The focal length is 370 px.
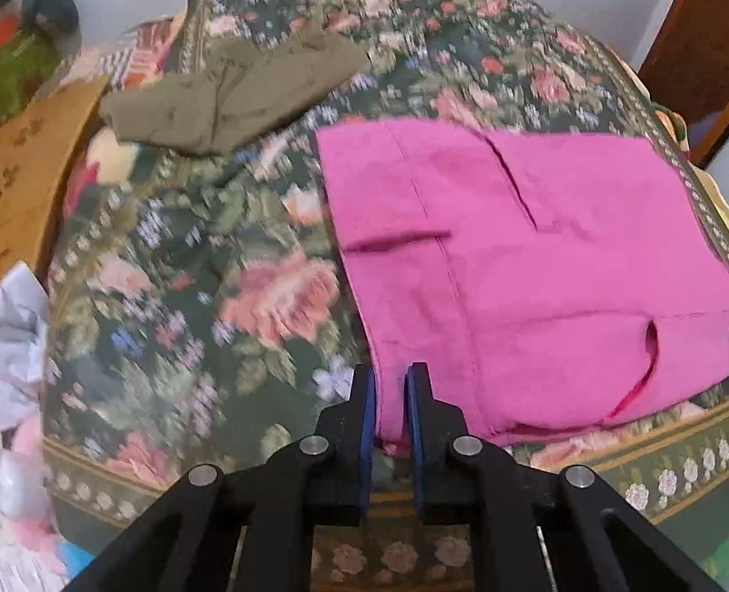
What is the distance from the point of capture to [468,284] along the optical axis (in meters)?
0.15

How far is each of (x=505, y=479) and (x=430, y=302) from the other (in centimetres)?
9.0

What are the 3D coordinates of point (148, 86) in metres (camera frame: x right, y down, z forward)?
(-0.302, -0.279, 0.372)

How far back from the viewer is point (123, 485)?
0.17 metres

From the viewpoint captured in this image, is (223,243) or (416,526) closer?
(416,526)

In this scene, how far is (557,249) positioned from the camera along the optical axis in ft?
0.56

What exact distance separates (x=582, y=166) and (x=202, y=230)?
31.8 centimetres

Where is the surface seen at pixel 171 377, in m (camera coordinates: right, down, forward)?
(-0.128, 0.054, 0.212)

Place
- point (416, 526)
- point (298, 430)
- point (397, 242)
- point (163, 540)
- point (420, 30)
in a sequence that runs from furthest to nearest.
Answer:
point (420, 30) > point (397, 242) > point (298, 430) > point (416, 526) > point (163, 540)

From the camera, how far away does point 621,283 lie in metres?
0.16

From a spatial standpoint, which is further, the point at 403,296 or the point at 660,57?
the point at 660,57

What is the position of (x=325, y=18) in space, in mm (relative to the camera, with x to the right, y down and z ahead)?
(-71, -432, 446)

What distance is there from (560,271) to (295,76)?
365 millimetres

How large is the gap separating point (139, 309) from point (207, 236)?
0.09 m

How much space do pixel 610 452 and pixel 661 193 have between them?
0.26 metres

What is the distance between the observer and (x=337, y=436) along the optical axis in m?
0.08

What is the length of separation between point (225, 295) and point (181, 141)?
0.25 m

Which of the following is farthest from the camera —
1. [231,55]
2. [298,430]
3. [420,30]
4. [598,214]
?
[231,55]

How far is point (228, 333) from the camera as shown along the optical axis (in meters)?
0.17

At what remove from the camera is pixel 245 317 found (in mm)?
173

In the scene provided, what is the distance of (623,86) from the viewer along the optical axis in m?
0.37

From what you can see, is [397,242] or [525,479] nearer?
[525,479]

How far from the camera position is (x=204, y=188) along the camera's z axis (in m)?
0.31
